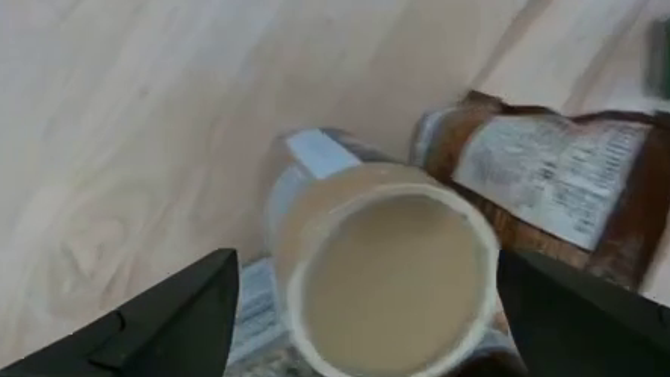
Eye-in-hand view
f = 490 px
The camera's distance to pixel (x=17, y=85) comes out to 19.0 cm.
The camera is separated from the taco mix pouch @ (x=557, y=179) by 15.1 cm.
The distance from the camera to the tan-lidded jar @ (x=383, y=283) is 11.8 cm.
